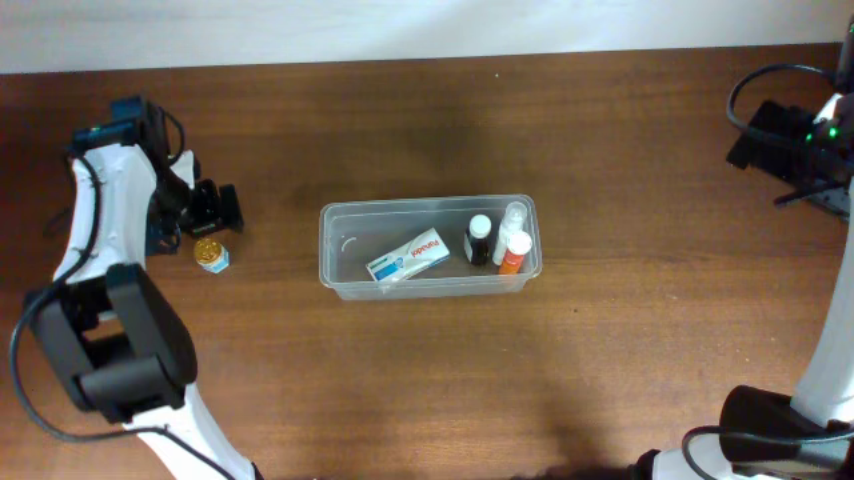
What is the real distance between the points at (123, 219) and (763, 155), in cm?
59.4
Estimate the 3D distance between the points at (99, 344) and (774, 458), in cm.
53.9
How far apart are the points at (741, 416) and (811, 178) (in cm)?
22.0
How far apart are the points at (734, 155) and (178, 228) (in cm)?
65.8
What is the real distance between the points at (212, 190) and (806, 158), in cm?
67.6
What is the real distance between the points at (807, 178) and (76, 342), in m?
0.64
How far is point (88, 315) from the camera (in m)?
0.52
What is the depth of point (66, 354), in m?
0.49
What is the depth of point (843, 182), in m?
0.51
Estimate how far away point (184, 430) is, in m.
0.57
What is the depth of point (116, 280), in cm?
48.9
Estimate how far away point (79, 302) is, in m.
0.51
